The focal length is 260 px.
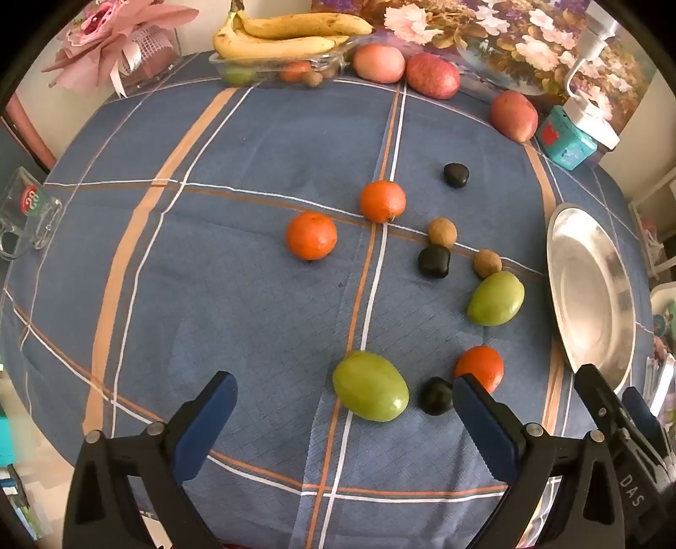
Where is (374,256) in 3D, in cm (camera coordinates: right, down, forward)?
(2.5, -3.1, 19.7)

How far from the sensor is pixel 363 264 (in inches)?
7.66

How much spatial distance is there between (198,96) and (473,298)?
42.3cm

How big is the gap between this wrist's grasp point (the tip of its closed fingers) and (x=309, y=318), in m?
0.06

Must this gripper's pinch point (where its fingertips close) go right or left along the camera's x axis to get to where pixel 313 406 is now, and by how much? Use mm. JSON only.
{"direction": "left", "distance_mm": 19}

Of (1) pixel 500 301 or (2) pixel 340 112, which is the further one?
(2) pixel 340 112

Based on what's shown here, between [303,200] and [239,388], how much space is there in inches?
6.07

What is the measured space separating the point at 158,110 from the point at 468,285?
18.20 inches

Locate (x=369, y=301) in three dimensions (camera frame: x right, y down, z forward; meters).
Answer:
(0.020, 0.004, 0.187)

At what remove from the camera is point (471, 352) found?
0.534 ft

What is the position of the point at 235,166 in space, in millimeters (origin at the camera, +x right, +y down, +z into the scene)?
(-102, -124, 210)

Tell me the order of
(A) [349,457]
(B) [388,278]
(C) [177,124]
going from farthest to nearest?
(C) [177,124] > (B) [388,278] > (A) [349,457]

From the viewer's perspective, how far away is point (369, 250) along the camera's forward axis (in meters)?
0.20

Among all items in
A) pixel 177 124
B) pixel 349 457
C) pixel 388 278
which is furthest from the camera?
pixel 177 124

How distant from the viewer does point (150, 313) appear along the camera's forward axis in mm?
169

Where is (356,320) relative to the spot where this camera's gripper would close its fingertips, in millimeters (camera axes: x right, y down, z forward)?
(11, -17, 53)

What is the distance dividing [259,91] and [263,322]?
0.967 ft

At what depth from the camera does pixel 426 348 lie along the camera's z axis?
0.18m

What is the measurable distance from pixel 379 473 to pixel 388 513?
0.04 m

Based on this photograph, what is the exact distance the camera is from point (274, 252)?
0.19 metres

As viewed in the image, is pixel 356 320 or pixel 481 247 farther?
pixel 481 247

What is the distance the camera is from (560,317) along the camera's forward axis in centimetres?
16.4

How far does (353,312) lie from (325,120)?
208 mm

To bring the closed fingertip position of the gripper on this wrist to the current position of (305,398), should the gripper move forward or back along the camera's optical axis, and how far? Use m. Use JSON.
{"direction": "forward", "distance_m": 0.035}

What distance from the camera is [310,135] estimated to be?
22.5cm

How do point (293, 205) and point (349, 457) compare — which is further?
point (293, 205)

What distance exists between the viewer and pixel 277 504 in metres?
0.14
